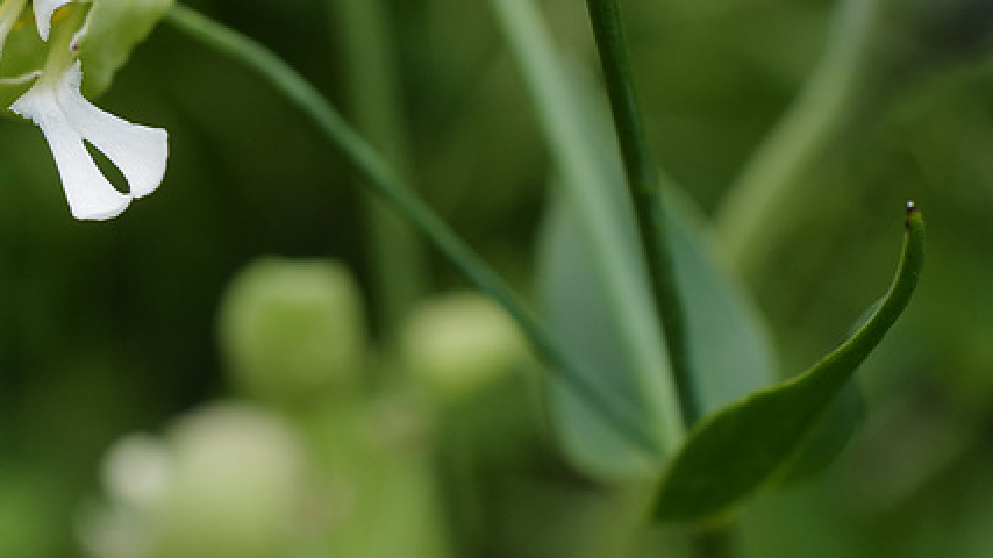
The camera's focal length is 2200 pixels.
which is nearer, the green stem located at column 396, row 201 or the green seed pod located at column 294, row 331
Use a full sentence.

Between the green seed pod located at column 294, row 331 and the green stem located at column 396, row 201, the nearer to the camera turns out to be the green stem.

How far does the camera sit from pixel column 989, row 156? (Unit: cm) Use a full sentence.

Pixel column 989, row 156 sits 15.7 cm from the camera.

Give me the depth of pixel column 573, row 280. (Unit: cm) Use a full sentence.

The camera depth at pixel column 573, row 280 is 11.9 cm.

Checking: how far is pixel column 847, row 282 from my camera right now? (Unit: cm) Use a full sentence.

In camera coordinates, pixel column 847, row 282 has a depth of 16.0 cm.

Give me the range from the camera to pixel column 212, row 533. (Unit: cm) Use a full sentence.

Pixel column 212, row 533 is at a depth of 15.0 cm.

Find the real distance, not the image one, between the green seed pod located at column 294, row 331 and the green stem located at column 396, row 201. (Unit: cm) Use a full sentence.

The green stem located at column 396, row 201 lies at a distance from the green seed pod located at column 294, row 331 of about 5.5 cm.

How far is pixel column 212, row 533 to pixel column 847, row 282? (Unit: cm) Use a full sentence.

A straight line from pixel column 212, row 533 to pixel column 847, row 282 would be 5.0 cm long.

